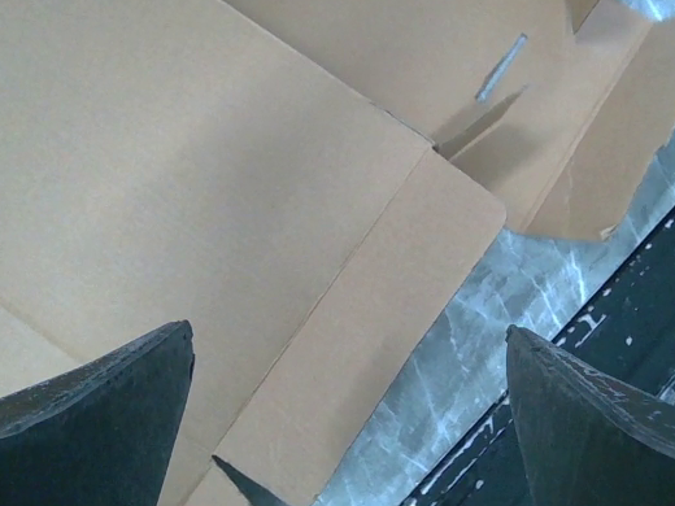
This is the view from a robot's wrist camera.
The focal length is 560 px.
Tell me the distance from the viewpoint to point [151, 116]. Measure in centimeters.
28.2 centimeters
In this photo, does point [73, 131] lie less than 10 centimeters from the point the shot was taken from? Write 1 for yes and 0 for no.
0
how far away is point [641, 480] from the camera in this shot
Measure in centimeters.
7.1 centimeters
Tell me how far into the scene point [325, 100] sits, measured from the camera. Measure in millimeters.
279 millimeters
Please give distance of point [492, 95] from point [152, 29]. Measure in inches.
7.8 inches
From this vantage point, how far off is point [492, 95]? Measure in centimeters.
34.7 centimeters
